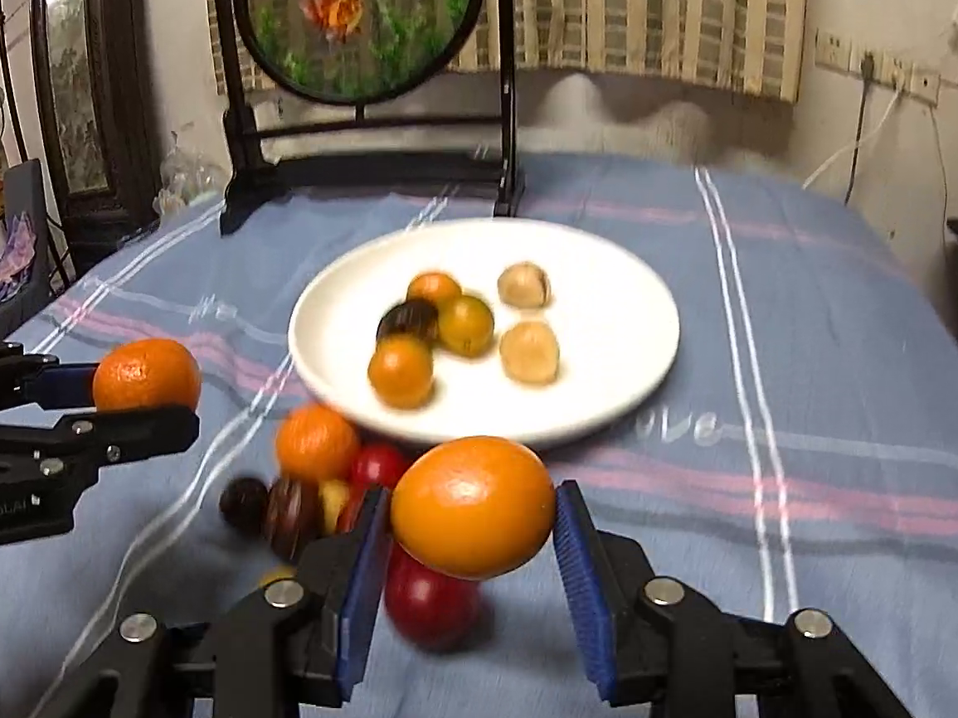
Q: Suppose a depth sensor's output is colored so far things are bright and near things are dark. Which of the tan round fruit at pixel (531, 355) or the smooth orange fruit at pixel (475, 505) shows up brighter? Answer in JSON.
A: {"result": "the tan round fruit"}
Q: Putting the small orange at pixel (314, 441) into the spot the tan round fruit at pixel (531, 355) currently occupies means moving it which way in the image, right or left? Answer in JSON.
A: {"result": "right"}
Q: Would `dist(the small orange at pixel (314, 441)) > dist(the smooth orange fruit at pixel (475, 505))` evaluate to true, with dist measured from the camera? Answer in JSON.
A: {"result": "yes"}
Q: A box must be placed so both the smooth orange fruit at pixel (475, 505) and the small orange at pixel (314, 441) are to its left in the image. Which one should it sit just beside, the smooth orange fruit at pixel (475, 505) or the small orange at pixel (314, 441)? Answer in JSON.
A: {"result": "the smooth orange fruit"}
